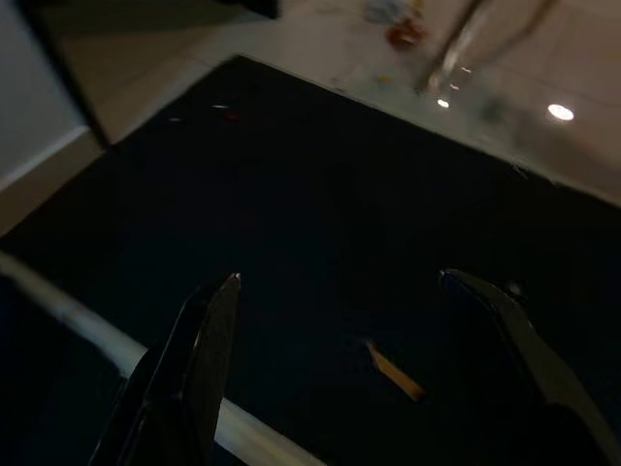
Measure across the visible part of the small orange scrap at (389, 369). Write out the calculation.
True size ≈ 12.4 cm
Endpoints: (369, 351), (420, 397)
Size in the image = √((420 - 369)² + (397 - 351)²) = 69 px
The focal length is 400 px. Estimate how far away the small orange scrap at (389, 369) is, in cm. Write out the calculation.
Depth = focal length × true size / size in the image = 400 × 12.4 / 69 = 71.9 cm
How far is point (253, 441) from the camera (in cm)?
67.7
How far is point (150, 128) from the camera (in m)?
1.083
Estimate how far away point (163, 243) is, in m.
0.885
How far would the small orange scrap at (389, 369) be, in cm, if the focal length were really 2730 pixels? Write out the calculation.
Depth = focal length × true size / size in the image = 2730 × 12.4 / 69 = 490.6 cm
